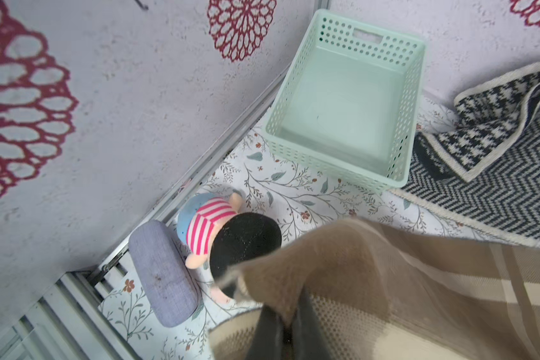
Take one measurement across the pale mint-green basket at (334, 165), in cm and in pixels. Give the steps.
Physical span ≈ 34.1 cm
Edge pixels: (326, 173), (380, 27)
Span in pixels = √((380 - 326)² + (173 - 27)²) = 156 px
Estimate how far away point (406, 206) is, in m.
0.411
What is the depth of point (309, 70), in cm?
52.8
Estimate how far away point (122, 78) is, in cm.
26.8
